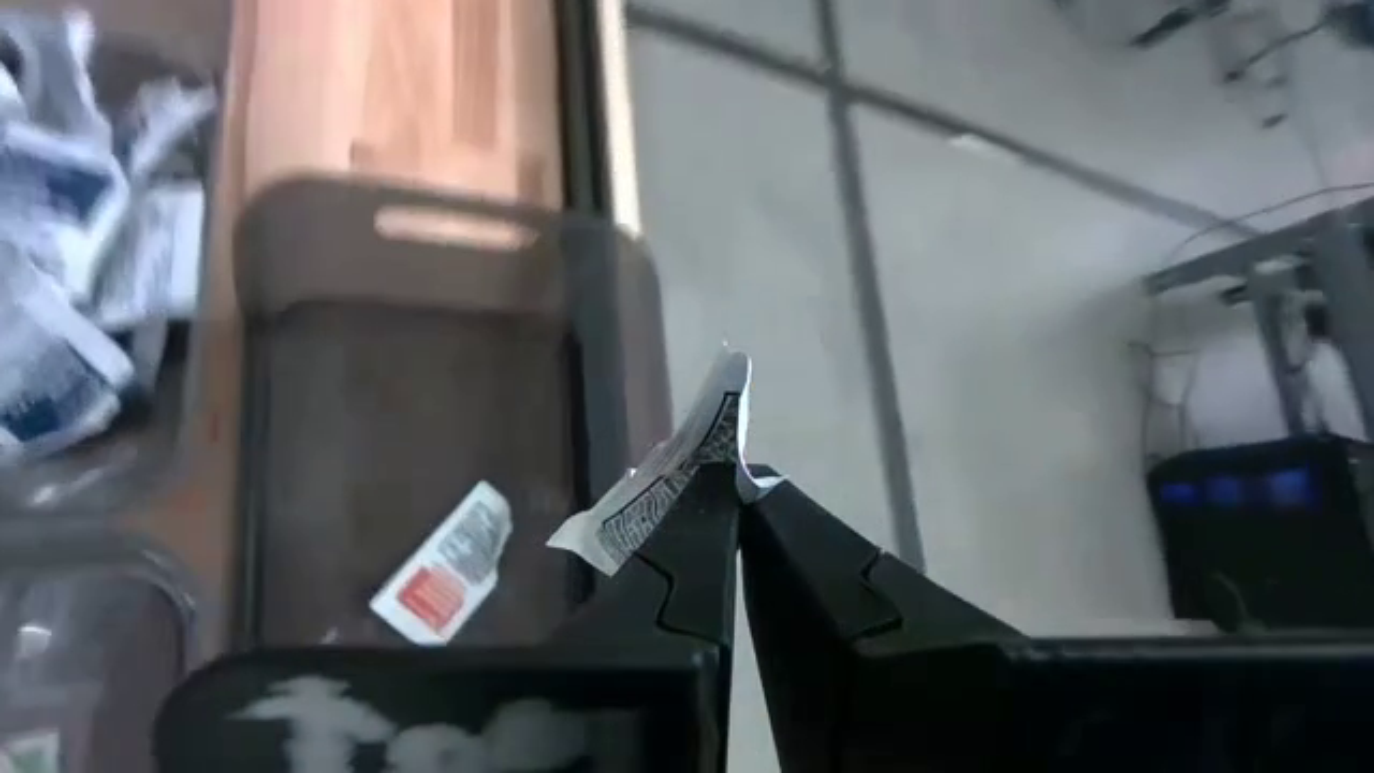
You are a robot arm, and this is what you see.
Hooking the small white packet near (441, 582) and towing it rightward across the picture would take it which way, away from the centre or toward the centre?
toward the centre
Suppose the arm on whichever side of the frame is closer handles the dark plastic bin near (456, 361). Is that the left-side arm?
yes
